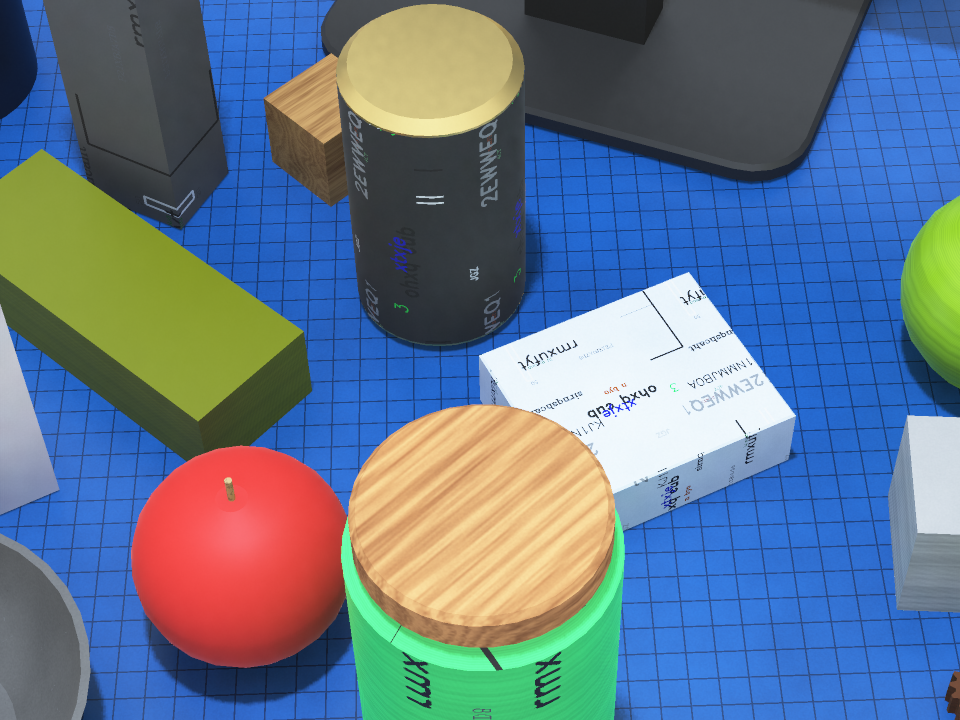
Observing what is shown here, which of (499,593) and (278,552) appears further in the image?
(278,552)

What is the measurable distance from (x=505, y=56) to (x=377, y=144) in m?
0.055

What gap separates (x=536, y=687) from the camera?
56.0cm

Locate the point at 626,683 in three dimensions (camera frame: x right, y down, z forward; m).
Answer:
(0.050, 0.110, 0.689)

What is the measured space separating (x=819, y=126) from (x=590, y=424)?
20.3 centimetres

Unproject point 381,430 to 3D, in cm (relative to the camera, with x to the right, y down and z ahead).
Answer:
(-3.7, 2.6, 75.8)

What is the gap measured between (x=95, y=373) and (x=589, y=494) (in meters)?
0.268

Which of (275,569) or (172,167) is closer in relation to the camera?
(275,569)

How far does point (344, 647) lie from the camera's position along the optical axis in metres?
0.700

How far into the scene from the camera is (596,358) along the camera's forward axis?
2.431ft

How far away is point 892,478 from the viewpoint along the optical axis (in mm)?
726

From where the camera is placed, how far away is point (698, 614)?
0.706 metres

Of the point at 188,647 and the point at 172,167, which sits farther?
the point at 172,167

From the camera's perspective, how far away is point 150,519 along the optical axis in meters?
0.664

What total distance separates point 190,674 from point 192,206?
0.702 ft

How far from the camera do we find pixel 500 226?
739mm

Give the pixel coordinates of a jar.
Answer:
(484,571)

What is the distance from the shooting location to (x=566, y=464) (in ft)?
1.852

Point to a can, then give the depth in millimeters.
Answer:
[435,171], 702 millimeters
